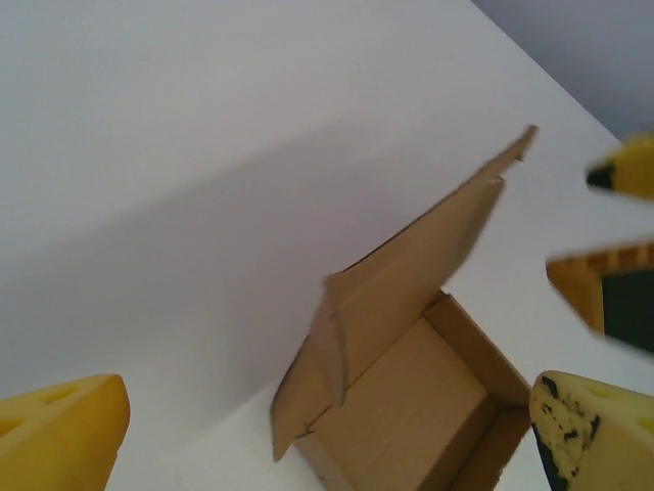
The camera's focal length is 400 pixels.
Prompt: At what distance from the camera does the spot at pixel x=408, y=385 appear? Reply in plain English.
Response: Its depth is about 11.9 inches.

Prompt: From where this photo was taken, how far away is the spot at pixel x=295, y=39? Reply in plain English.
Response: Somewhere near 17.9 inches.

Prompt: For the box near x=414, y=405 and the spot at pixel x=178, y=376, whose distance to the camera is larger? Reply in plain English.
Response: The box near x=414, y=405 is more distant.

